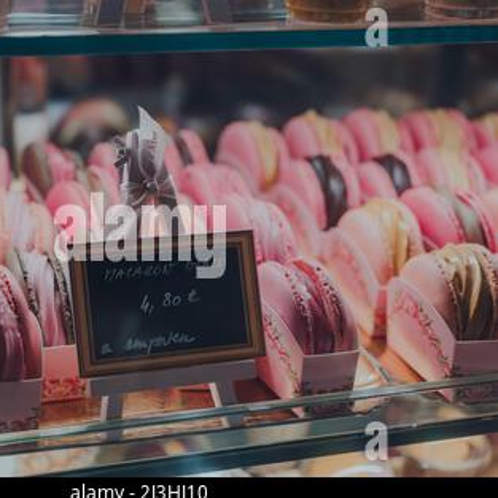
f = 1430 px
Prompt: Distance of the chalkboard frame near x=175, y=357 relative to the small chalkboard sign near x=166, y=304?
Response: 0.032m.

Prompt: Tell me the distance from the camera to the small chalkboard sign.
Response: 0.859m.

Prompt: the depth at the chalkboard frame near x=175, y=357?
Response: 0.857m.

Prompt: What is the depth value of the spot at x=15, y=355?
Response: 0.841m.

